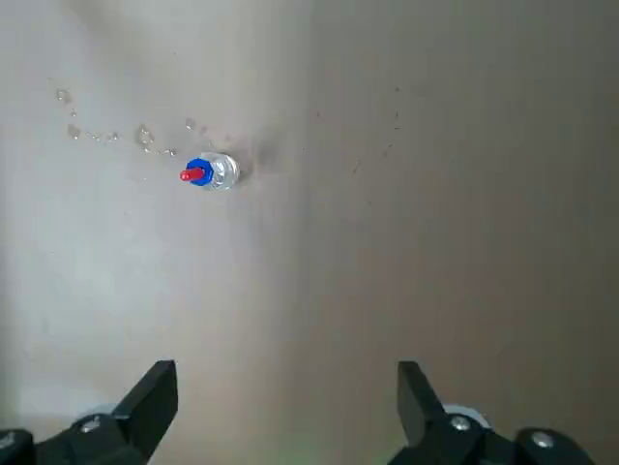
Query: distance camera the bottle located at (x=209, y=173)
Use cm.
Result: 49.1 cm.
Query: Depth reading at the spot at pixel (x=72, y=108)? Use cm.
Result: 60.0 cm.
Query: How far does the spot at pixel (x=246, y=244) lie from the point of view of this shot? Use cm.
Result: 61.2 cm.
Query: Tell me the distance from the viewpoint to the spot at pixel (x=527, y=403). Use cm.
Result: 61.6 cm.
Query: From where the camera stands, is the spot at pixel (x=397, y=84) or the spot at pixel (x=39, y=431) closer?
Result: The spot at pixel (x=397, y=84).
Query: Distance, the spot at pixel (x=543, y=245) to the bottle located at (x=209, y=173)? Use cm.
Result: 50.7 cm.
